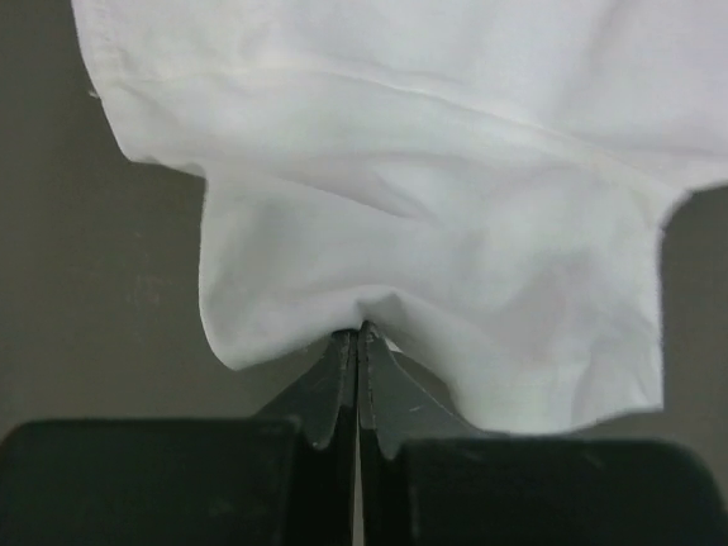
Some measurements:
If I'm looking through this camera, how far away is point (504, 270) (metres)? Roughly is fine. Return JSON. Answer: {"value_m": 0.18}
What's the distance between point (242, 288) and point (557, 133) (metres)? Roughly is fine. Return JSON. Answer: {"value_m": 0.13}
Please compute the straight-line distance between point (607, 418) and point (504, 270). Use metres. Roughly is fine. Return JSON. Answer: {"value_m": 0.07}
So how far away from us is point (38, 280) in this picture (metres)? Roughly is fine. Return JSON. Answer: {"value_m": 0.18}
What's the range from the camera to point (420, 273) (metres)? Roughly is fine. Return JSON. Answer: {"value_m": 0.18}
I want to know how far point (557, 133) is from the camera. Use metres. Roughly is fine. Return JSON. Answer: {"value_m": 0.18}
